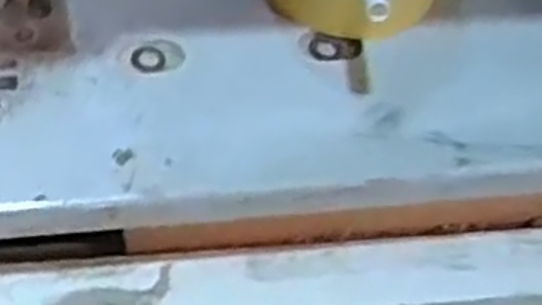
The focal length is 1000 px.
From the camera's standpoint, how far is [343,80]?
1.350 ft

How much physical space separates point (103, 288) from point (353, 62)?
138mm

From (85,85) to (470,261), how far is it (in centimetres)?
17.8

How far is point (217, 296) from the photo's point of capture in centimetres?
40.2

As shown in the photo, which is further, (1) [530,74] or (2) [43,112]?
(1) [530,74]

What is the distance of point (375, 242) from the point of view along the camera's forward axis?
43.3 centimetres

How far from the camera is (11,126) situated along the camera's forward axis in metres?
0.372

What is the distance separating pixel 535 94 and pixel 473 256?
2.86 inches

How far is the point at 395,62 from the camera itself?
1.371ft

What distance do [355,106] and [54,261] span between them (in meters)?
0.137

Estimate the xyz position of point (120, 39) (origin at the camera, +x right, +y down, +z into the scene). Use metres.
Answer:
(-0.063, -0.047, 0.411)

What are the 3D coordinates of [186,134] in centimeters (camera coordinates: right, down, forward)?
(-3.2, -0.7, 38.2)

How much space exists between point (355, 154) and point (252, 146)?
0.040 m

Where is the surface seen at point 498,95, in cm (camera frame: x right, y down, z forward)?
(9.1, -2.3, 41.8)

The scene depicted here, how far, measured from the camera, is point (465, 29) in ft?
1.427

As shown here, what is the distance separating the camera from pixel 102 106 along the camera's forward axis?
1.264 feet

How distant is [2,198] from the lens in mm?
354

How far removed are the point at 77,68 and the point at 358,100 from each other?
0.114 metres

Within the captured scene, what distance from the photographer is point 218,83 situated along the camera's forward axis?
0.401 metres
